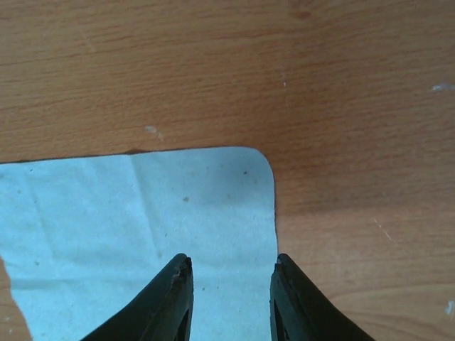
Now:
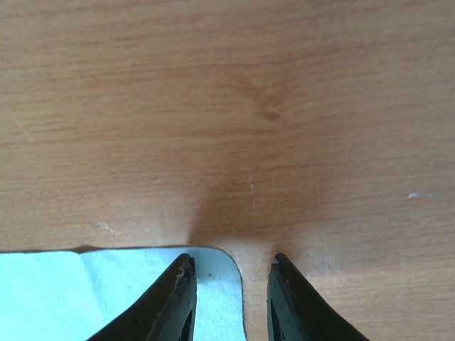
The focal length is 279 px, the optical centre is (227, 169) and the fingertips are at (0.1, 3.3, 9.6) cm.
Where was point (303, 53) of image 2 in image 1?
out of view
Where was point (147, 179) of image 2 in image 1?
[191, 82]
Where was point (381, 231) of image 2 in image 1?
[406, 126]
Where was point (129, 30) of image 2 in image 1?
out of view
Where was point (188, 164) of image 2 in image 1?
[228, 65]
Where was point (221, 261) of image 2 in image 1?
[255, 160]
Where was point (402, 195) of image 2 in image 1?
[426, 88]
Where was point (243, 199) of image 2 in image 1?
[276, 98]
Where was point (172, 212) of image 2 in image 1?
[212, 112]
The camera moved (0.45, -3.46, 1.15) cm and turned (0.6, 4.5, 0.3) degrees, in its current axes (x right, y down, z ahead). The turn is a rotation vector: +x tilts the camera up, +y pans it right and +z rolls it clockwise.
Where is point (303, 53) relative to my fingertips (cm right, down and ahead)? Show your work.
In image 1: out of view, so can't triangulate
Depth by eye ≈ 7.7 cm
Right of the camera = (x − centre x) × depth / focal length = (303 − 227) × 7.7 / 279 = 2.1 cm
Down from the camera = (y − centre y) × depth / focal length = (53 − 169) × 7.7 / 279 = -3.2 cm
Offset = (right, down, depth) − fingertips = (2.1, -3.2, 7.7) − (0.1, 3.3, 9.6) = (2.0, -6.5, -1.9) cm
If I closed now, would that point be between the fingertips? no
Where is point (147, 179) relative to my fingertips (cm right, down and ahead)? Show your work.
In image 1: (191, 82)
Lens distortion: small
Without the rotation = (191, 82) rotated by (-0.6, -4.5, -0.3) degrees = (168, 84)
Parallax in y = 84 − 179 = -95 px
Pixels from centre = 84 − 169 = -85 px
Depth = (focal length × move down − pixels from centre × move ahead) / parallax = (279 × (-3.46) − (-85) × 1.15) / (-95) = (-965.34 − (-97.75)) / (-95) = -867.59 / (-95) = 9.1 cm
Right of the camera = (x − centre x) × depth / focal length = (147 − 227) × 9.1 / 279 = -2.6 cm
Down from the camera = (y − centre y) × depth / focal length = (179 − 169) × 9.1 / 279 = 0.3 cm
Offset = (right, down, depth) − fingertips = (-2.6, 0.3, 9.1) − (0.1, 3.3, 9.6) = (-2.7, -3.0, -0.5) cm
If I closed now, would that point be between the fingertips? no
